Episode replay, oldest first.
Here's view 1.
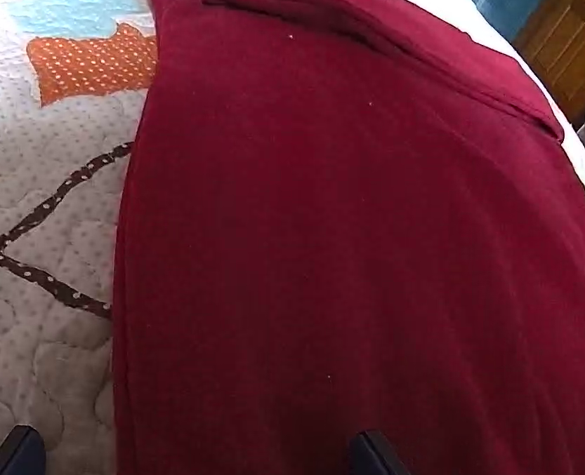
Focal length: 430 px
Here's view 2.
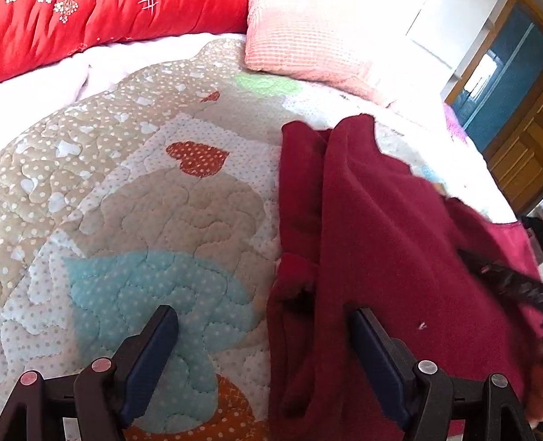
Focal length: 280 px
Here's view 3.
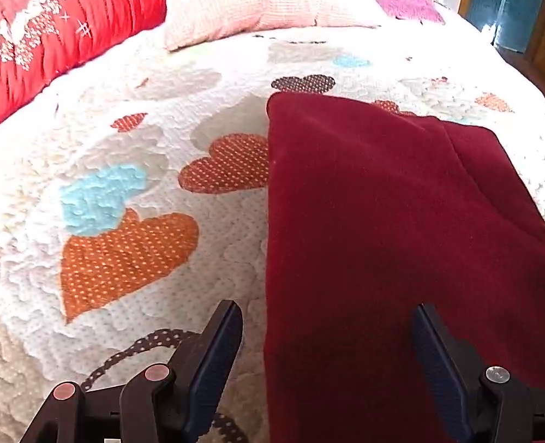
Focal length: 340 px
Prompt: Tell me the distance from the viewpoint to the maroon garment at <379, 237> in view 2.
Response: In camera coordinates, the maroon garment at <379, 237> in view 2 has a depth of 142 mm.

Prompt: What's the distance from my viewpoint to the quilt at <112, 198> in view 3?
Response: Along the camera's viewing axis, the quilt at <112, 198> in view 3 is 263 mm out.

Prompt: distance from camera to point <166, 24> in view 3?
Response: The distance between the lens and point <166, 24> in view 3 is 458 mm.

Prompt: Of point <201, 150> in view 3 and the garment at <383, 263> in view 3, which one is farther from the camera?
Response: Between point <201, 150> in view 3 and the garment at <383, 263> in view 3, the one that lies farther from the camera is point <201, 150> in view 3.

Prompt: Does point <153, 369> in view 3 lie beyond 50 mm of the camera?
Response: yes

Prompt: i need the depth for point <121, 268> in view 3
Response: The z-distance from the camera to point <121, 268> in view 3 is 214 mm.

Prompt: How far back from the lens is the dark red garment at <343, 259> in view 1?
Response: The dark red garment at <343, 259> in view 1 sits 159 mm from the camera.

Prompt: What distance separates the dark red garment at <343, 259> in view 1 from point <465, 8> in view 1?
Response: Measured in 3D, the distance from the dark red garment at <343, 259> in view 1 to point <465, 8> in view 1 is 768 mm.

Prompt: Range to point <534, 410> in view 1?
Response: Relative to the camera, point <534, 410> in view 1 sits at a depth of 157 mm.

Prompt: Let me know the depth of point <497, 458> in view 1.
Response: The distance between the lens and point <497, 458> in view 1 is 135 mm.

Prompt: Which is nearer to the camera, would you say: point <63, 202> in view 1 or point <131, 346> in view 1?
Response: Of point <63, 202> in view 1 and point <131, 346> in view 1, the camera is closer to point <131, 346> in view 1.

